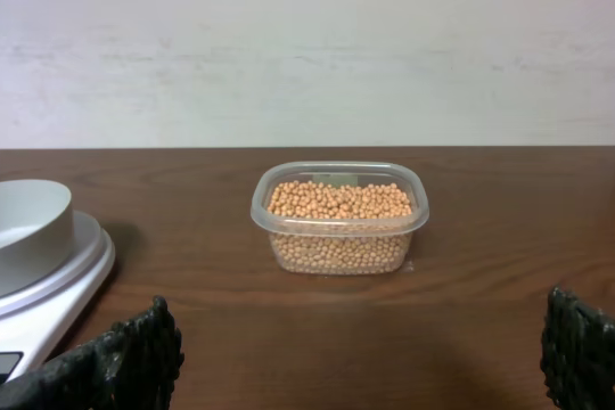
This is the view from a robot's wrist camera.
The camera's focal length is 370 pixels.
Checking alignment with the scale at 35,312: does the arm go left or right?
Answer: Left.
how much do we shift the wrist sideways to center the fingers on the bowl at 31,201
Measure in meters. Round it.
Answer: 0.29m left.
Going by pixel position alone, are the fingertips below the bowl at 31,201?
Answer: Yes.
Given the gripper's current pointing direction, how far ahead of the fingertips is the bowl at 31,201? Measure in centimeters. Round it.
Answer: 22cm.
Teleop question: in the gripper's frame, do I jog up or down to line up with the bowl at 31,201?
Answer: Down.
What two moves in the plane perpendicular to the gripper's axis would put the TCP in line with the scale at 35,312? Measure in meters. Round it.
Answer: 0.24m left, 0.12m down.
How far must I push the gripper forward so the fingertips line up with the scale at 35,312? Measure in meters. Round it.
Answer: 0.14m.
